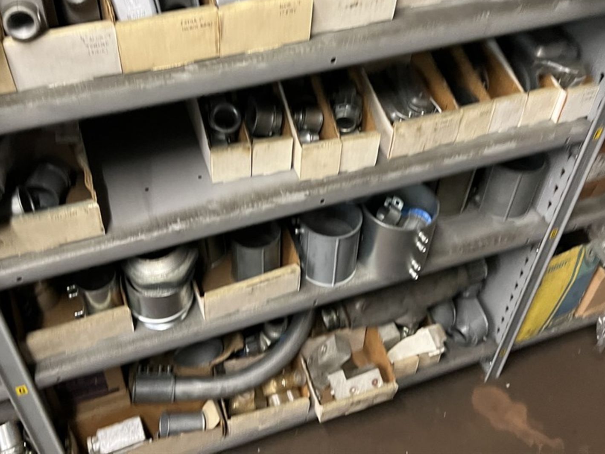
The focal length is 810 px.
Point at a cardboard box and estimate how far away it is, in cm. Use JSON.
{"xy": [52, 218], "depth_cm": 109.9}
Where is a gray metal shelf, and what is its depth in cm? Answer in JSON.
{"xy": [201, 207], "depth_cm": 119.7}
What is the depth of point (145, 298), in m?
1.272
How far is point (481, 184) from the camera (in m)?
1.521
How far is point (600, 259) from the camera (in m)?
1.638
